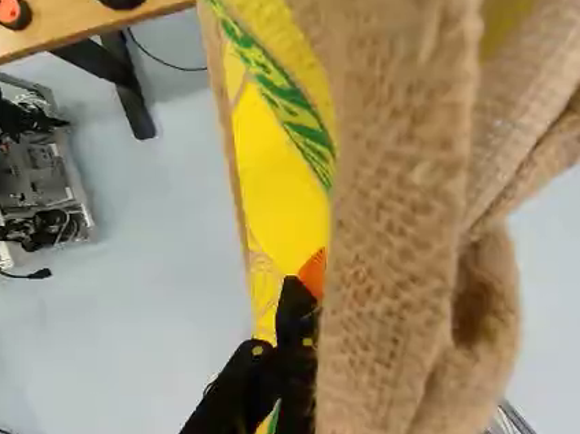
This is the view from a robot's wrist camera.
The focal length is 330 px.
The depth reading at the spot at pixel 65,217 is 3.6 feet.
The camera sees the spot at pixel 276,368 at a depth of 0.4 feet.
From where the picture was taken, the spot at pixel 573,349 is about 3.9 feet away.
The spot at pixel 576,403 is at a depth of 4.0 feet.
